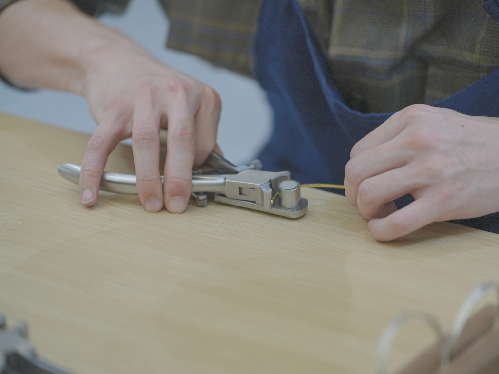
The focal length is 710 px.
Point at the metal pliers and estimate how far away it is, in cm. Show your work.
Location: (221, 186)
Endpoints: (58, 170), (307, 202)
Apparent size = sqrt((307 - 58)^2 + (202 - 170)^2) = 251 px
True size: about 18.0 cm
Distance = focal length * true size / apparent size = 710 * 18.0 / 251 = 50.9 cm
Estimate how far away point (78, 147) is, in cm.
61.4
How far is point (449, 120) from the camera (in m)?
0.47
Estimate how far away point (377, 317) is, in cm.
39.5
